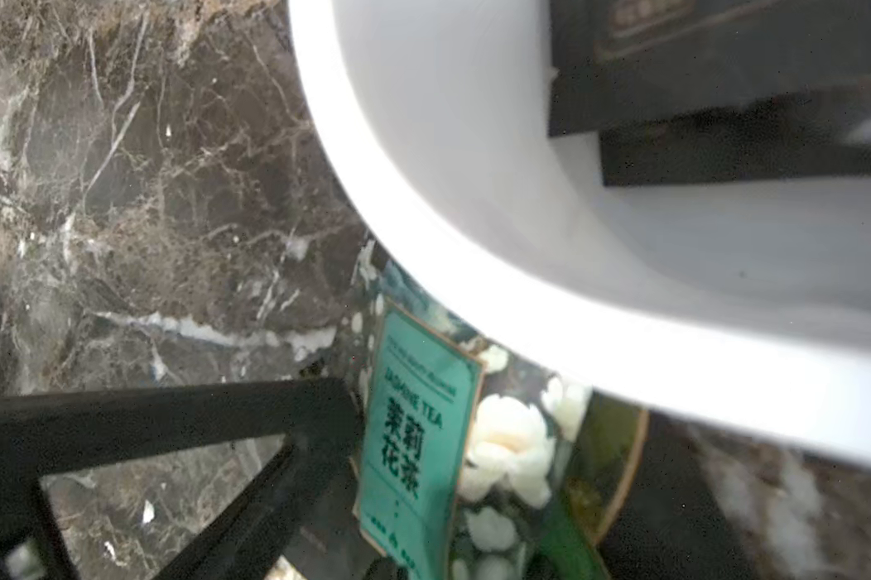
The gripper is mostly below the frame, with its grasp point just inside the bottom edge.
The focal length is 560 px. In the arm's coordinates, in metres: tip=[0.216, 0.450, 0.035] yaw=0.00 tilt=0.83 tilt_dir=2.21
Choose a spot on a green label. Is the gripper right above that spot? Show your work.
Green label: at (424, 377)
Spot straight below the gripper: (461, 571)
Offset right in the picture ≈ -0.008 m
Offset up in the picture ≈ 0.030 m
Picture right, in the arm's axes = (cos(yaw), sin(yaw)) = (cos(0.00), sin(0.00)) = (1.000, 0.000)
Picture up, in the arm's axes = (-sin(yaw), cos(yaw)) = (0.000, 1.000)
Move = offset right × picture right + offset up × picture up = -0.008 × (1.000, 0.000) + 0.030 × (0.000, 1.000) = (-0.008, 0.030) m
Goal = tip + move = (0.216, 0.450) + (-0.008, 0.030) = (0.208, 0.480) m
Distance to move = √((-0.008)² + 0.030²) = 0.031 m
Lined up (within 0.02 m)? 0.031 ≥ 0.02, so no
